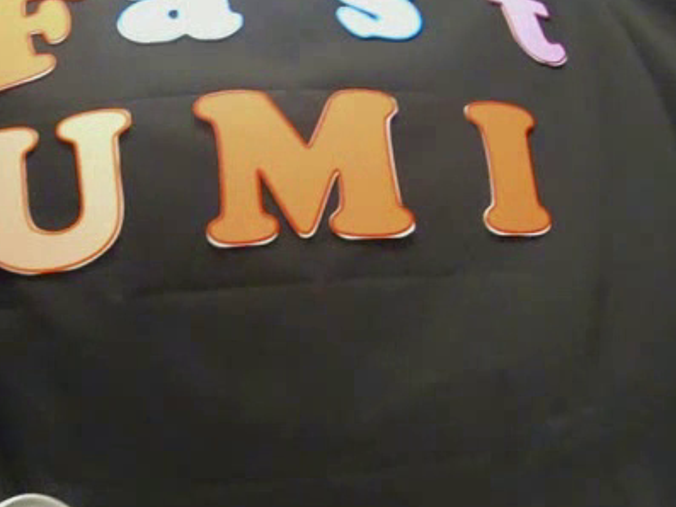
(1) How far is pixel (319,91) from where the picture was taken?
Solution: The depth is 117.5 centimeters.
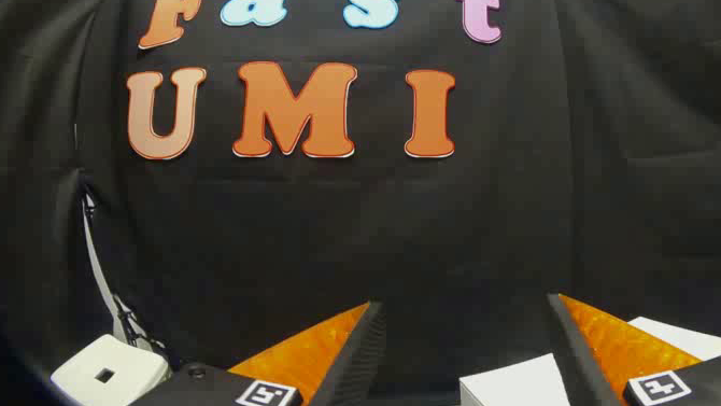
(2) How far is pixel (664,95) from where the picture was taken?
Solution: The depth is 79.8 centimeters.
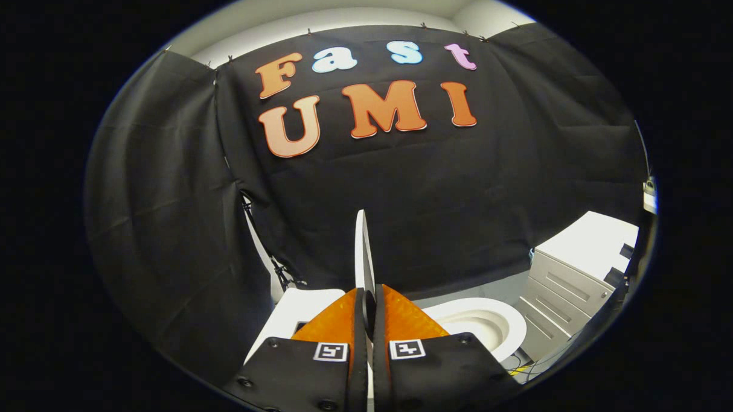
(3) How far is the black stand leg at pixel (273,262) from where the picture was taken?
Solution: The depth is 125.7 centimeters.
